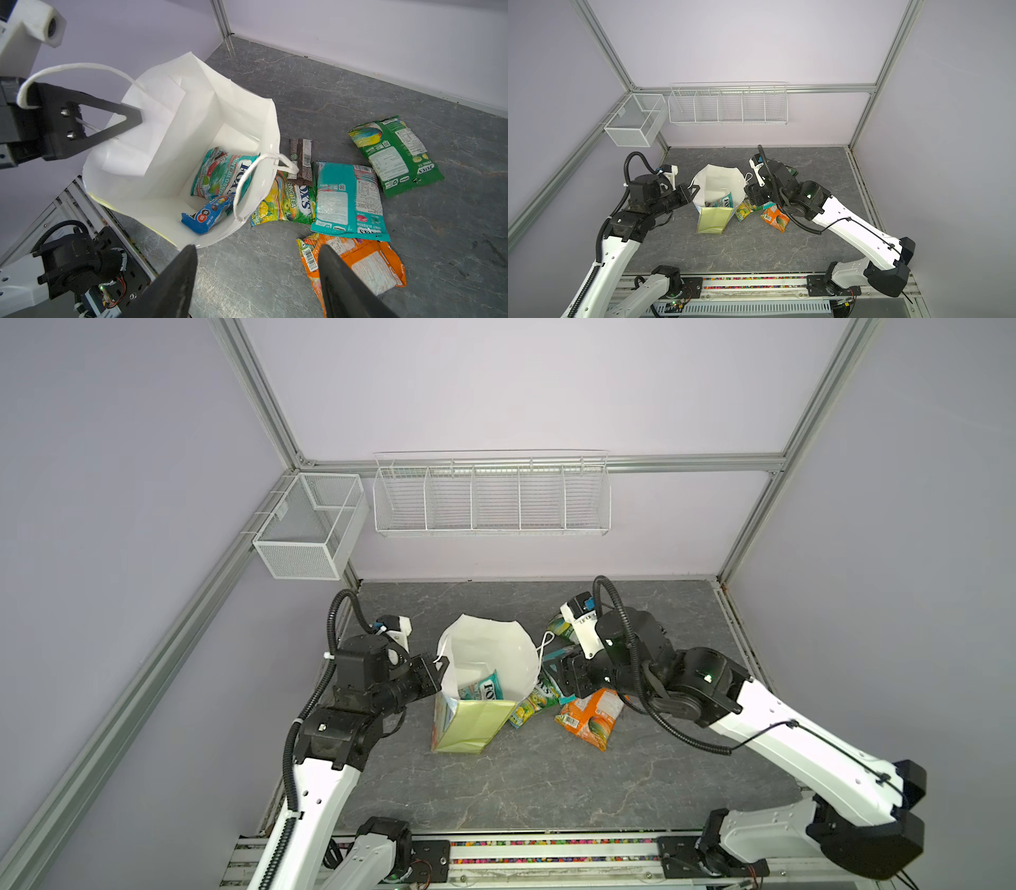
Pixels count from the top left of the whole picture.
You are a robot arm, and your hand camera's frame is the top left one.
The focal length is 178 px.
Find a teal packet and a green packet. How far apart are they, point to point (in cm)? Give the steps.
Teal packet: pixel (349, 198), depth ≈ 35.5 cm
Green packet: pixel (395, 154), depth ≈ 37.9 cm
Difference across the image ≈ 13.8 cm
Depth difference = 37.9 - 35.5 = 2.4 cm
Distance = sqrt(difference across the image^2 + depth difference^2) = sqrt(13.8^2 + 2.4^2) = 14.0 cm
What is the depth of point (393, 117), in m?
0.425
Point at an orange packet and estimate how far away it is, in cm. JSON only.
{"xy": [357, 264], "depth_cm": 31.4}
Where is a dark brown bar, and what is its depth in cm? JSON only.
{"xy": [301, 159], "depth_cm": 41.9}
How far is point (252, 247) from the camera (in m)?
0.386
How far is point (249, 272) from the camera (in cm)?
36.7
